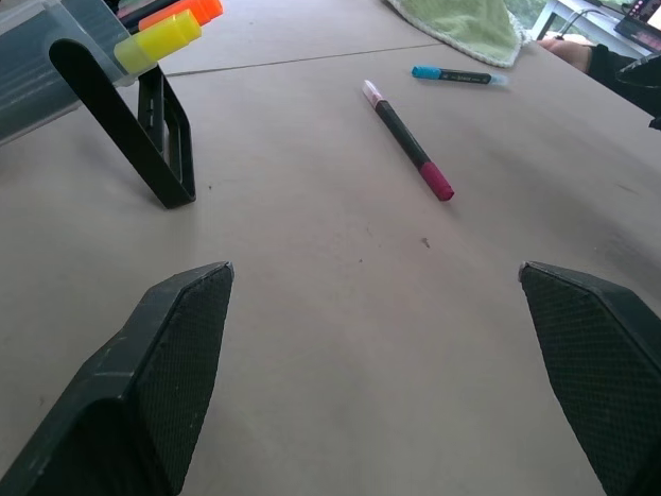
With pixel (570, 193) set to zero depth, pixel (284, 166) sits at -9 cm.
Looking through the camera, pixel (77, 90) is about 16 cm away.
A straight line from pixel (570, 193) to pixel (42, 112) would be 37 cm long.
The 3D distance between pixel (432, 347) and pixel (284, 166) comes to 14 cm.
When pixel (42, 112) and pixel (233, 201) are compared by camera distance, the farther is pixel (233, 201).
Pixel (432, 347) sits 20 cm from the camera.
